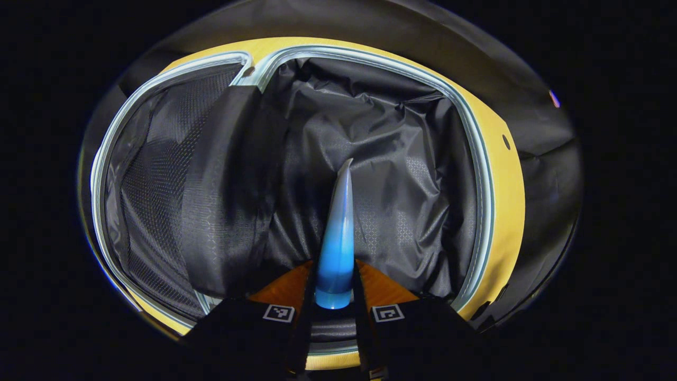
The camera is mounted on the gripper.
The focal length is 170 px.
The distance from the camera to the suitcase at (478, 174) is 12.7 centimeters.
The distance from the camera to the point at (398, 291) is 8.5 centimeters.
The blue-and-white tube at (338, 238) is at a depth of 11.9 centimeters.
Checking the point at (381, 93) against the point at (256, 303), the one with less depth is the point at (256, 303).
